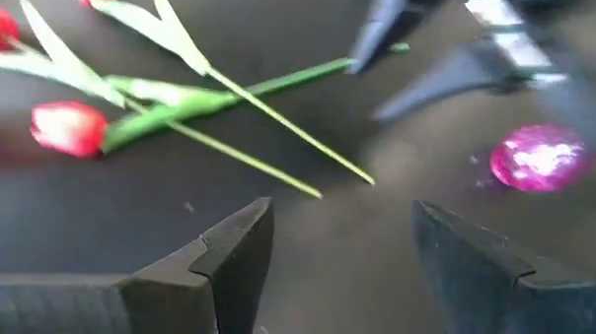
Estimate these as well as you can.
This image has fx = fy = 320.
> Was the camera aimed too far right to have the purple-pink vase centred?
no
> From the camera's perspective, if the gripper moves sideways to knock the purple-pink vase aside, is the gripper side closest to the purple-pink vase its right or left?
right
